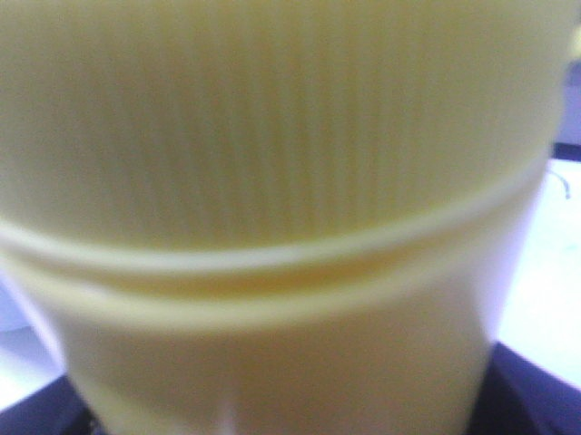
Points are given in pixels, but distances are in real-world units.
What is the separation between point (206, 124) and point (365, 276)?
0.126 ft

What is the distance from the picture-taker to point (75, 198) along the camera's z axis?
6.6 cm

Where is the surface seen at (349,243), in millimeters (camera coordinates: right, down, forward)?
(11, 6, 78)

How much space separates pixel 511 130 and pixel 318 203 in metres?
0.24

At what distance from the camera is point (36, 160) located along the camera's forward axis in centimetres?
6.1

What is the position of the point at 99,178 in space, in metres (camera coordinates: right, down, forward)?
(-0.028, -0.004, 0.067)

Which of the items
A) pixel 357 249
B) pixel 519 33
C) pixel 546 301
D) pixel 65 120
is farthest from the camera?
pixel 546 301

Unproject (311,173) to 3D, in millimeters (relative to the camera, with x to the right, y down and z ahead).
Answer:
(4, -5, 67)

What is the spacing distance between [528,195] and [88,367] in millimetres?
277

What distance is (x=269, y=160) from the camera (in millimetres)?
66

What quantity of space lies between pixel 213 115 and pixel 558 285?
8.99 inches

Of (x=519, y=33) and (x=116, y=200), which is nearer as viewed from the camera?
(x=116, y=200)

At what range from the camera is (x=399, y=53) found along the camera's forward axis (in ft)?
0.21

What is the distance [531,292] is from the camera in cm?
22.6

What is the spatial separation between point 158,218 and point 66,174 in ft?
0.06

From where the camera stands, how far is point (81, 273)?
7.3 cm

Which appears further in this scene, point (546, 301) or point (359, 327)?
point (546, 301)

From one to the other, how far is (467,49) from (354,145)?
32 millimetres

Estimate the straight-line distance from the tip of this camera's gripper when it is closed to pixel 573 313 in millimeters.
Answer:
167

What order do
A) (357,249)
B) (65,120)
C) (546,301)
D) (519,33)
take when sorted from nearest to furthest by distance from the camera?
(65,120) → (357,249) → (519,33) → (546,301)

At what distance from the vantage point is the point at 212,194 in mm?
71

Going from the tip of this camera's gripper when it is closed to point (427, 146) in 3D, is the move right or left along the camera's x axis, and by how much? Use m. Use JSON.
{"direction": "right", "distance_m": 0.021}

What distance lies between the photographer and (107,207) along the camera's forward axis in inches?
2.76

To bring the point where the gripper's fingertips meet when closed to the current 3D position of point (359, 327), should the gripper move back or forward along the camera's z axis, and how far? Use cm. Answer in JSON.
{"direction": "back", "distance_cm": 2.4}

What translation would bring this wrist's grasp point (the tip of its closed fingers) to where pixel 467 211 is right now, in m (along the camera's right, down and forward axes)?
(0.071, -0.030, 0.069)

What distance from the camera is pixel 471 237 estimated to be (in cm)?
23.7

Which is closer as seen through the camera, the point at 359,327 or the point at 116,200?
the point at 116,200
